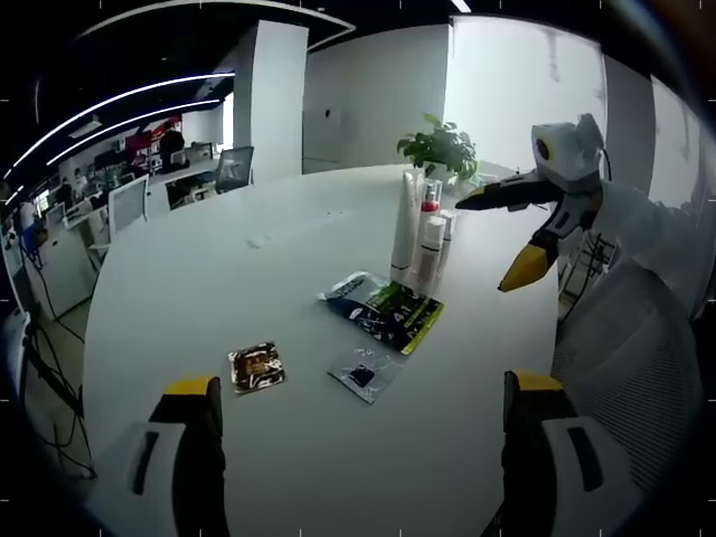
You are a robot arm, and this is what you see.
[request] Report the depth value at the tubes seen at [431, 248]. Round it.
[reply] about 33 centimetres
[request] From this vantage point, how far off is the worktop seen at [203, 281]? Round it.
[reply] about 36 centimetres
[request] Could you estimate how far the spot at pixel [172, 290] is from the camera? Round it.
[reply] about 33 centimetres
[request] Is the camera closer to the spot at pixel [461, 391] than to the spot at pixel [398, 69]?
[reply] yes
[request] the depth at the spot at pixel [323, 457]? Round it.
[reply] about 16 centimetres
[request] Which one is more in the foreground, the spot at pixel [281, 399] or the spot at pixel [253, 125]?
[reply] the spot at pixel [281, 399]
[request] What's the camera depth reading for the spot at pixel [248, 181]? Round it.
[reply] about 179 centimetres
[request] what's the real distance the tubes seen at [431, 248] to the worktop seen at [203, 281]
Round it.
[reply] about 39 centimetres
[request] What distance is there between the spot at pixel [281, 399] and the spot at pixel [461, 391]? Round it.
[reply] about 20 centimetres
